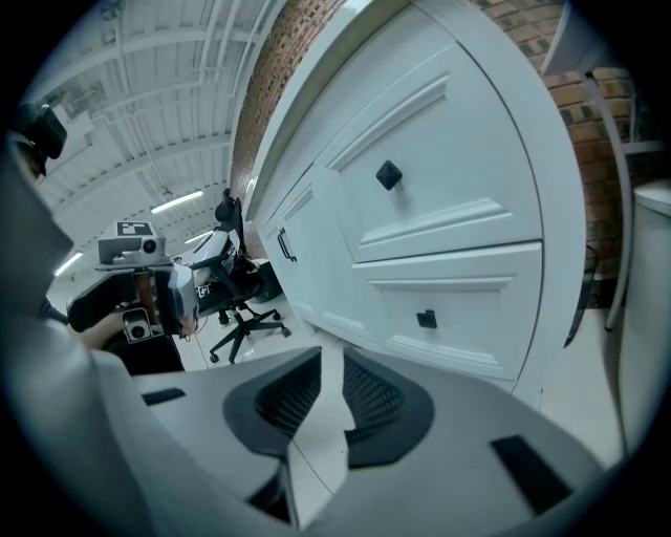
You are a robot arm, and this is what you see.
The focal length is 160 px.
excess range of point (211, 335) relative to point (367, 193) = 1.17m.
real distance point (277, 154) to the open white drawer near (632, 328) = Not in view.
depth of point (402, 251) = 0.22m.
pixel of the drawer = (461, 299)
